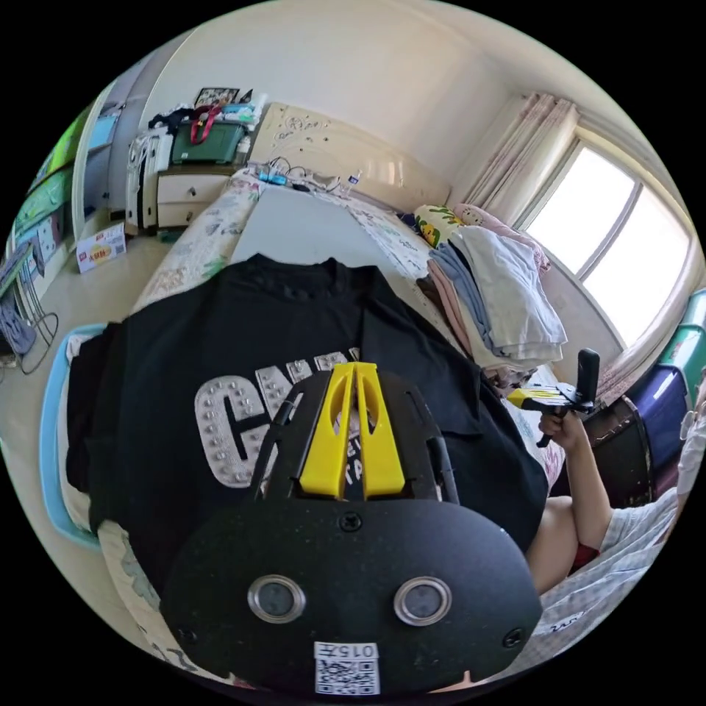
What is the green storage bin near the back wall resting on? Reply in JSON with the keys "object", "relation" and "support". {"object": "green storage bin", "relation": "on", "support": "chest of drawers"}
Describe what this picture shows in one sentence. A fisheye view of a bedroom shows a black and yellow gripper over a black t-shirt spread out on a bed, with folded clothes nearby and a person at the right holding another gripper near a bright window.
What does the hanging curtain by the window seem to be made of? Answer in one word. Fabric
How far is the spot at pixel x=294, y=228 from me, looking through this camera? 51.0cm
